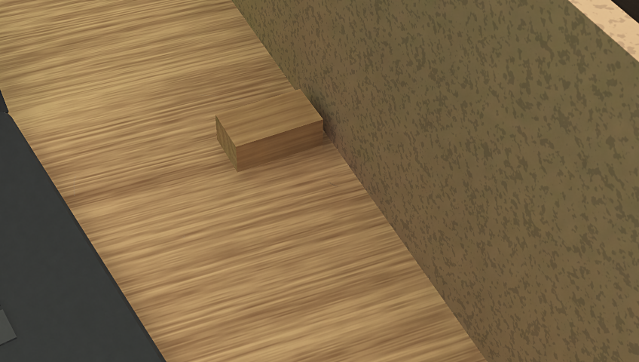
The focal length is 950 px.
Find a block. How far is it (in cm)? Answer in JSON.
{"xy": [269, 130], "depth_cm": 45.3}
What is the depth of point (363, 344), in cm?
38.6
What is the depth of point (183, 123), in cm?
48.1
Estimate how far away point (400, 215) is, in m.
0.419
